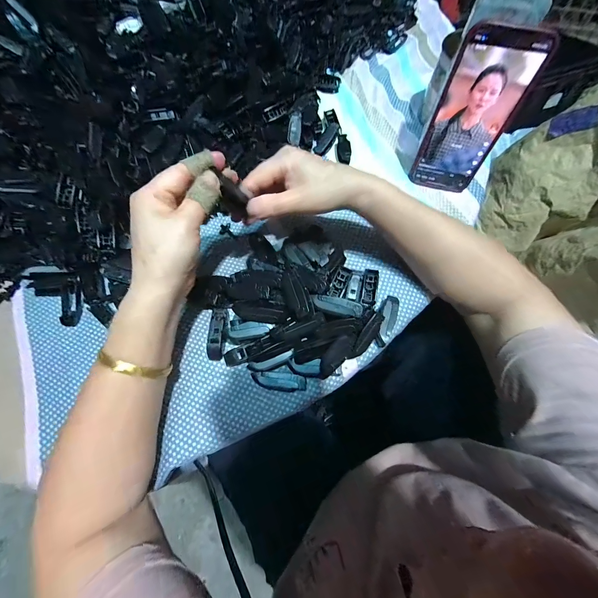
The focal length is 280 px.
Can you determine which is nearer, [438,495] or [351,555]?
[351,555]

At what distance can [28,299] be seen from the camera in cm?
32.9

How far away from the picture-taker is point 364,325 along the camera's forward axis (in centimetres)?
28.4

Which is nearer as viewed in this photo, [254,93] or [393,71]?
[254,93]

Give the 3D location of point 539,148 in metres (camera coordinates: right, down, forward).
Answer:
(0.692, -0.431, 0.791)

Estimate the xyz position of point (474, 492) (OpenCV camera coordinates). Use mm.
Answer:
(148, 163, 232)

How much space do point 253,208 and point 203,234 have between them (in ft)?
0.49

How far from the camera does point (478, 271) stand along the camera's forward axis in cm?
27.1

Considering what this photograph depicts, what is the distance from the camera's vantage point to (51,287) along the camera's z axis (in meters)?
0.32

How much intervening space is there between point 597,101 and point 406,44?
568 millimetres

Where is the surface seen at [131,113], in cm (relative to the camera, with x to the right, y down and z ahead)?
(-20.9, -23.2, 34.3)

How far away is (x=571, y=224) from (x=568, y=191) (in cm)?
12.2

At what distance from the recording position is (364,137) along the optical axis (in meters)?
0.40

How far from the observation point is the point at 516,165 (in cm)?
84.8

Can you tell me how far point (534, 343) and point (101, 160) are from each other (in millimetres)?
473

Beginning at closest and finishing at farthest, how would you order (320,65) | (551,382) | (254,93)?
1. (551,382)
2. (254,93)
3. (320,65)

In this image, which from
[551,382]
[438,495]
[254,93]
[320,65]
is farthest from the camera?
[320,65]

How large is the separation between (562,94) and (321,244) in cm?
163.7

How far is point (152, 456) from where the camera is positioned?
243 mm

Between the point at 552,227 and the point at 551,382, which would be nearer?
the point at 551,382

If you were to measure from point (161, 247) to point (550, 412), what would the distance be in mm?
309

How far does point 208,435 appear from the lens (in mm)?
271

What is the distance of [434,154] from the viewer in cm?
34.2
